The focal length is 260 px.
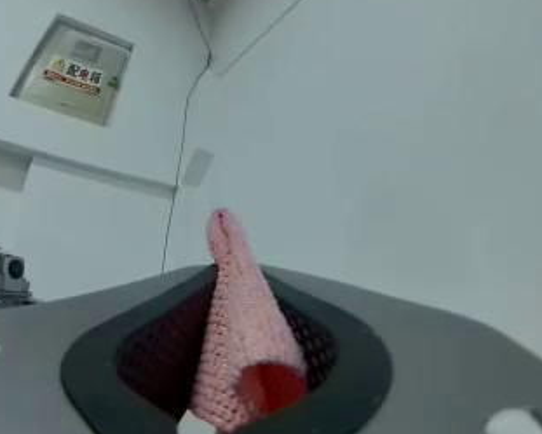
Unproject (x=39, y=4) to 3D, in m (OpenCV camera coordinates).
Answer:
(-1.141, -0.971, 0.697)

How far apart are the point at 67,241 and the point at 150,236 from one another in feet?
1.150

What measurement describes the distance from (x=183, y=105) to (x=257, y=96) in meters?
0.483

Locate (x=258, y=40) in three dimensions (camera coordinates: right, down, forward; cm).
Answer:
(-3.7, -79.3, 101.8)

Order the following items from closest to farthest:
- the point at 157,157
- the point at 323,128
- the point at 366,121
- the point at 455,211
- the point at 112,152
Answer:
1. the point at 455,211
2. the point at 366,121
3. the point at 323,128
4. the point at 112,152
5. the point at 157,157

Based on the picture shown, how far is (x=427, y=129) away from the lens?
51.6cm

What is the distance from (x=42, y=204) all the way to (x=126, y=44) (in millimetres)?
929

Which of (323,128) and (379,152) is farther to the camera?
(323,128)

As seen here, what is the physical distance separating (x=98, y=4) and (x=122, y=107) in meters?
0.689

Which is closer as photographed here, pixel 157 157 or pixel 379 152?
pixel 379 152

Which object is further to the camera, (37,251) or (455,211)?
(37,251)

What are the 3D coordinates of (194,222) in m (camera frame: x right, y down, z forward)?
(-0.354, 0.033, 1.215)

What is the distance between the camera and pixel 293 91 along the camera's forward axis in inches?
32.76

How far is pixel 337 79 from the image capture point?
2.304 ft

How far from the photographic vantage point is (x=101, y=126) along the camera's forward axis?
948 millimetres

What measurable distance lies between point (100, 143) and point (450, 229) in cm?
119.9

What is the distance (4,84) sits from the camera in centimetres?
64.2

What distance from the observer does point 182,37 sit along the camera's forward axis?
1277 mm

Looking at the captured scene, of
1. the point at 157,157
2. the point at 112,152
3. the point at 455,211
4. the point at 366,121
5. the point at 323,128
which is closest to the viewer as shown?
the point at 455,211

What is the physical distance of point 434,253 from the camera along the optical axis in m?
0.498

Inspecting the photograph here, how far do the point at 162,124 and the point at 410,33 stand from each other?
1.086 m

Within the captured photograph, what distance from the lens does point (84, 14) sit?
0.871 metres

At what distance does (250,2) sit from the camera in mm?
1119
